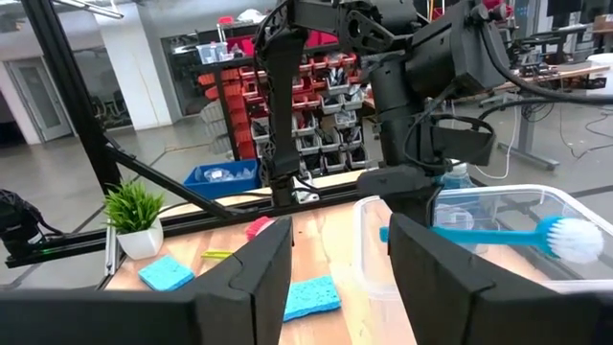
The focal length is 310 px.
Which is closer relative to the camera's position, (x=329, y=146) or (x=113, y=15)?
(x=329, y=146)

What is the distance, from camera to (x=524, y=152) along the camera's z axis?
2.85m

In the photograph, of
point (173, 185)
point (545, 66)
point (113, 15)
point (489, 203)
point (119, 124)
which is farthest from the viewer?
point (119, 124)

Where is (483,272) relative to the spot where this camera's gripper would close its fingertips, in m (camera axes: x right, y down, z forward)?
(0.026, 0.002, -0.044)

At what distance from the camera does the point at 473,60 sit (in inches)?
10.10

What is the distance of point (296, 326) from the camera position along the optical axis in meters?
0.43

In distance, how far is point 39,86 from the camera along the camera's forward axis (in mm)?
5277

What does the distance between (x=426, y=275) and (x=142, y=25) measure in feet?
20.11

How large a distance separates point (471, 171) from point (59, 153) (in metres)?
6.09

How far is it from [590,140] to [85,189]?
5335 mm

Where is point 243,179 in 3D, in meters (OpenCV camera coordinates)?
(-0.483, 0.036, 2.348)

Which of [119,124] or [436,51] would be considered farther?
[119,124]

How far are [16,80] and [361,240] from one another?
678.7cm

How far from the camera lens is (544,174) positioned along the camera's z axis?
8.176 feet

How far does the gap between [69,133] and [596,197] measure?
758.6 centimetres

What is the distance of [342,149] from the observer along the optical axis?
239.5 cm

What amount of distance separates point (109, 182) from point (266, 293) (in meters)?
0.72

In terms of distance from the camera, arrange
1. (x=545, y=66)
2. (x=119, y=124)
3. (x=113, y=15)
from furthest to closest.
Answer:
(x=119, y=124)
(x=113, y=15)
(x=545, y=66)

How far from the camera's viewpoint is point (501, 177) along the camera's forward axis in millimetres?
2545

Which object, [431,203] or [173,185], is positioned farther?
[173,185]

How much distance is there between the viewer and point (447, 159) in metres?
0.33

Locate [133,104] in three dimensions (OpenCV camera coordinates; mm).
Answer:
(-3016, -1213, 5332)

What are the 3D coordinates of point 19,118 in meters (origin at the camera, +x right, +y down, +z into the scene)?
(-4.814, -0.947, 5.125)

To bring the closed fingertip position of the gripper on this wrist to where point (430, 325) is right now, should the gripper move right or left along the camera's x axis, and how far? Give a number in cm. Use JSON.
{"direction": "right", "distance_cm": 2.0}

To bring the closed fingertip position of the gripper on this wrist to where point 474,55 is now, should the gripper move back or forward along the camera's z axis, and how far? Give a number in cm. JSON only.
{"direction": "forward", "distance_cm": 14.9}

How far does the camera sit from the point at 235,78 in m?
2.52

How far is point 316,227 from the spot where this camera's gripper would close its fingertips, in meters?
0.57
